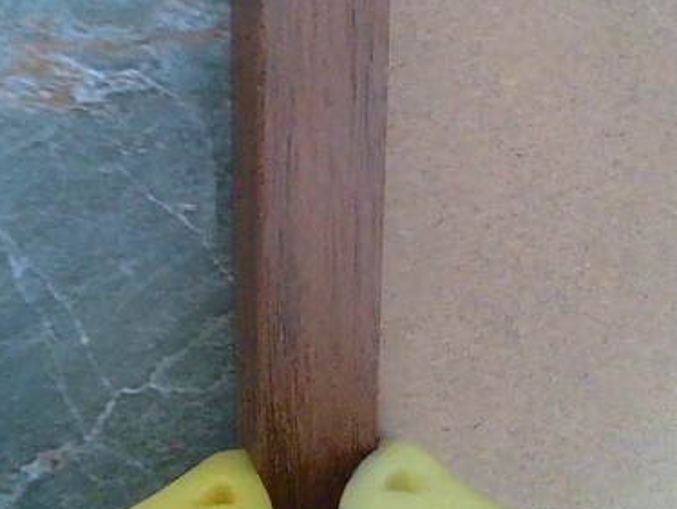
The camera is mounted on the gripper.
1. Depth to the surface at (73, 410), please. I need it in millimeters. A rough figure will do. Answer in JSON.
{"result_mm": 91}
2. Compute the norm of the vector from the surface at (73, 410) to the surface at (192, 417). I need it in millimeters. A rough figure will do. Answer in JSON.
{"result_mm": 16}
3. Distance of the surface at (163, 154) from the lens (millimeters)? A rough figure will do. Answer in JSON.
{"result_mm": 88}
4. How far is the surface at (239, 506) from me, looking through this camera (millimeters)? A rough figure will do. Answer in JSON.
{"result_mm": 77}
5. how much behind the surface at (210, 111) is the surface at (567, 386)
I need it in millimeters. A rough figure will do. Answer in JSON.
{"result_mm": 26}
